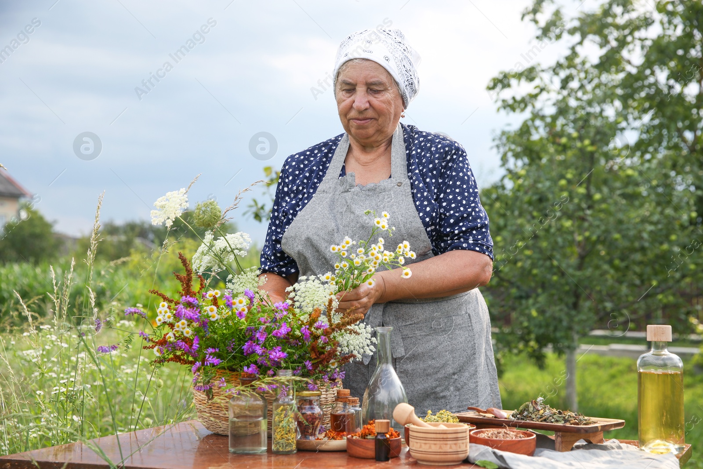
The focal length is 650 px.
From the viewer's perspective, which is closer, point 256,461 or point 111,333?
point 256,461

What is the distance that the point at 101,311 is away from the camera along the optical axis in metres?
4.69

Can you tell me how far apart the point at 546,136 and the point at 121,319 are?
414cm

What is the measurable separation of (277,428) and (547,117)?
521 centimetres

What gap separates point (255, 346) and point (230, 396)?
0.14 metres

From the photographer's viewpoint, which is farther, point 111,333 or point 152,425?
point 111,333

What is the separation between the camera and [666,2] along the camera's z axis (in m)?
6.44

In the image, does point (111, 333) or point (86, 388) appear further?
point (111, 333)

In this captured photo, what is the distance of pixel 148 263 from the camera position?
9.89ft

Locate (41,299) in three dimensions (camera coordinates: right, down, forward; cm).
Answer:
(-462, 98, 962)

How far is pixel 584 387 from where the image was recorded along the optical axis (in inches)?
325

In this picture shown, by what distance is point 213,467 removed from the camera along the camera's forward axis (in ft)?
4.72

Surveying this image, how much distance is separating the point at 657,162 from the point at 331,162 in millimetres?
4808

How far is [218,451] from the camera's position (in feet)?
5.27

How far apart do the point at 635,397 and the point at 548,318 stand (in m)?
3.37

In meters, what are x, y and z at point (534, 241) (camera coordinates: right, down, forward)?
(1.65, 0.07, 5.84)

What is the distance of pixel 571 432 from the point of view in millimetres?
1589

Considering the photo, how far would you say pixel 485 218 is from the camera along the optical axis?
215 centimetres

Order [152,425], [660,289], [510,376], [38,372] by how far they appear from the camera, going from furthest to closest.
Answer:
[510,376], [660,289], [152,425], [38,372]

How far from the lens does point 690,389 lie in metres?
8.12

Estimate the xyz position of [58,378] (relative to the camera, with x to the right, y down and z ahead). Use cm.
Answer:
(-120, 59, 264)

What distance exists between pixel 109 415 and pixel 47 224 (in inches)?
1358

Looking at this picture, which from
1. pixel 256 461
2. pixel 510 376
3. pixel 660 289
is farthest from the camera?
pixel 510 376
